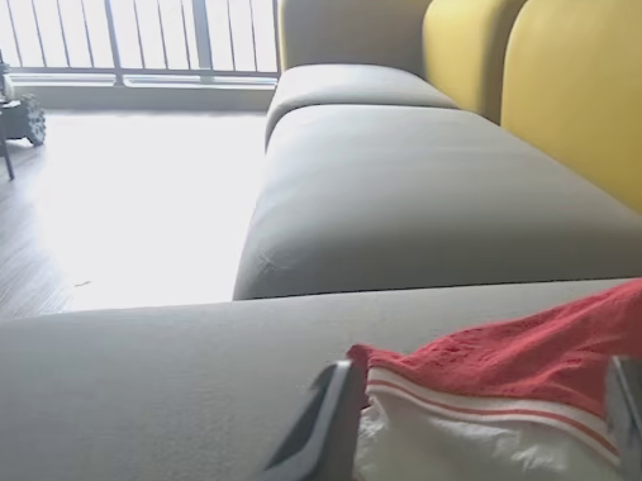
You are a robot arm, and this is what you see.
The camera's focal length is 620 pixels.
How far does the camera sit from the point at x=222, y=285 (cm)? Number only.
156.2

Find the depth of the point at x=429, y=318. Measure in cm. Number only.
46.9

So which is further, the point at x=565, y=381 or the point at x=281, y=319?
point at x=281, y=319

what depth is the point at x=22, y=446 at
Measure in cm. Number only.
36.6

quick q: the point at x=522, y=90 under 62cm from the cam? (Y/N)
N

